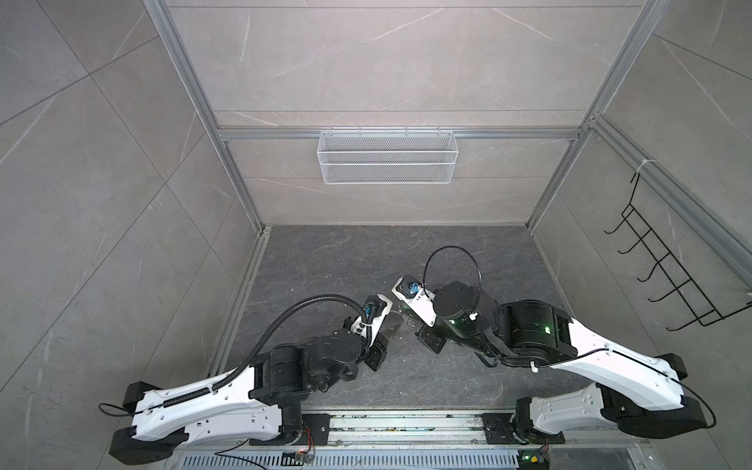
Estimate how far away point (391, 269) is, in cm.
108.5
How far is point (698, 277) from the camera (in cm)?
62.5
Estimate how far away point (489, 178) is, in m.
1.069
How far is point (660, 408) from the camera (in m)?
0.399
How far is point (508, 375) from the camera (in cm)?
84.5
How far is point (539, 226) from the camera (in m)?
1.247
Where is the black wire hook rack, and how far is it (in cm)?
(705, 316), 59.4 cm
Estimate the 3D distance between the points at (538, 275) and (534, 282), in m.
0.054
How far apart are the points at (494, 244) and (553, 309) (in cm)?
81.0
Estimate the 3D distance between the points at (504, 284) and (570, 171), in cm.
47.1
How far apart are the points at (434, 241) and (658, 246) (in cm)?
66.9
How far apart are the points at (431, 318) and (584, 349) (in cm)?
21.7
